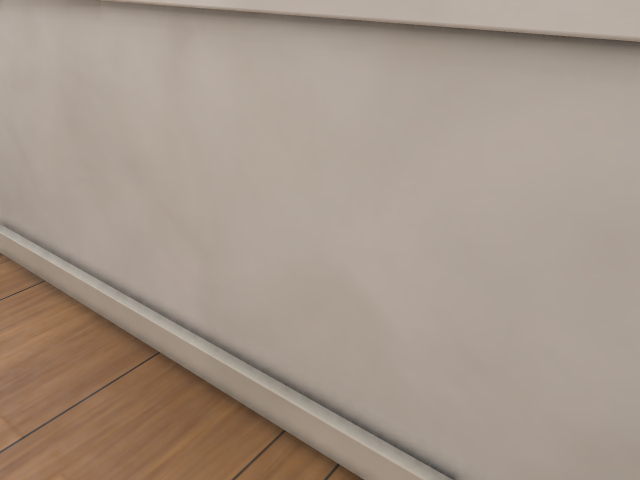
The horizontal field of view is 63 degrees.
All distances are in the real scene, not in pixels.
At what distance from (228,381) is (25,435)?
1.307 feet

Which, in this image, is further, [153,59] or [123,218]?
[123,218]

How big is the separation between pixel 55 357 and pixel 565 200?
1.14 meters

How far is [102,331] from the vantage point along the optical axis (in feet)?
4.30

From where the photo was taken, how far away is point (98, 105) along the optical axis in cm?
108.1

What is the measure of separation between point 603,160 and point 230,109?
0.55 meters

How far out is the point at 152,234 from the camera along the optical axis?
1.14 metres

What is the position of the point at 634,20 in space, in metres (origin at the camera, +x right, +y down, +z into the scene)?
(0.284, -0.198, 0.472)

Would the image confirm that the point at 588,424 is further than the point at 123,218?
No

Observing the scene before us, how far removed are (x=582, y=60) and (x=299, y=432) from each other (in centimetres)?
79.2

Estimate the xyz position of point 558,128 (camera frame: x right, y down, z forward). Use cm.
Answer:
(25.6, -12.0, 56.2)

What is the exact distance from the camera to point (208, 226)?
3.290 feet

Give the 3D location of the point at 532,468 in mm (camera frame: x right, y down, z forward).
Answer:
(303, 326, 746)

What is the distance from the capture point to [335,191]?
2.562ft

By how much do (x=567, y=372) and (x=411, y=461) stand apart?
0.33 metres

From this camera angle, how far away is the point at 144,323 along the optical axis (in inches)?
48.54

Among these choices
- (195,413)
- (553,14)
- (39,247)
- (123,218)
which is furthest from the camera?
(39,247)

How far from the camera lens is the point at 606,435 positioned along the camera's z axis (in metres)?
0.66

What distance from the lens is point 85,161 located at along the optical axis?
119.6 cm

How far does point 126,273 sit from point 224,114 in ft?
1.93

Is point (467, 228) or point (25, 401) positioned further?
point (25, 401)

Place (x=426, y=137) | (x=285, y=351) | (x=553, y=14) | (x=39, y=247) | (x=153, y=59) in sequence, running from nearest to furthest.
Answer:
(x=553, y=14) → (x=426, y=137) → (x=153, y=59) → (x=285, y=351) → (x=39, y=247)

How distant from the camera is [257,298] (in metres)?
0.99
